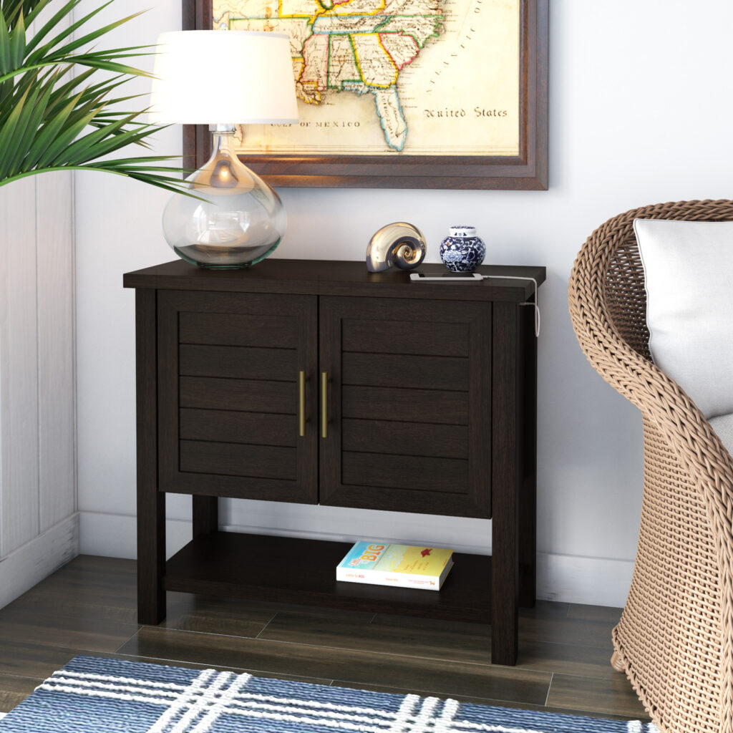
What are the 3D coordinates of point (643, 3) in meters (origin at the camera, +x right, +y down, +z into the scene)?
(0.64, -0.83, 2.21)

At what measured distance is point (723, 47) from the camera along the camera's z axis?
85.7 inches

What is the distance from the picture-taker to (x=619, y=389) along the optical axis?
5.64ft

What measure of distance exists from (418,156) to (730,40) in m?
0.75

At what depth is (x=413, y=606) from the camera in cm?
213

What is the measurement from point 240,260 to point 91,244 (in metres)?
0.63

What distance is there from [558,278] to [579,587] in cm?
78

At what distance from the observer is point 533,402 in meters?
2.31

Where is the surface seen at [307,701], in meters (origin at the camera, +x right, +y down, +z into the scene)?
(-0.12, 0.67, 1.93)

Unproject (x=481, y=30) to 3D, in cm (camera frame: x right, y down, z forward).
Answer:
(27, -80, 230)

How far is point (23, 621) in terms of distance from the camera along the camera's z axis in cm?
230

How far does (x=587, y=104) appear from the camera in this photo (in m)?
2.28

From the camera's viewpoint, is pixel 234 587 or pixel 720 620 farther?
pixel 234 587

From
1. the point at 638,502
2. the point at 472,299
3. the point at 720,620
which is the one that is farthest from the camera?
the point at 638,502

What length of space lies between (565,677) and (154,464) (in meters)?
1.03

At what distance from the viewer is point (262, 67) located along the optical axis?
2.13 m

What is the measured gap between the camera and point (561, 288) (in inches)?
92.8

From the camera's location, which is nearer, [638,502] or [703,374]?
[703,374]

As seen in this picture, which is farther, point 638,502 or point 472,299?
point 638,502

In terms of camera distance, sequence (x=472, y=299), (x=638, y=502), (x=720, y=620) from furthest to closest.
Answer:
(x=638, y=502) > (x=472, y=299) > (x=720, y=620)

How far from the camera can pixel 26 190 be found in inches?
95.6

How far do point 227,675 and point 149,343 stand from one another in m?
0.75

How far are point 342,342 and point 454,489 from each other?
40 cm
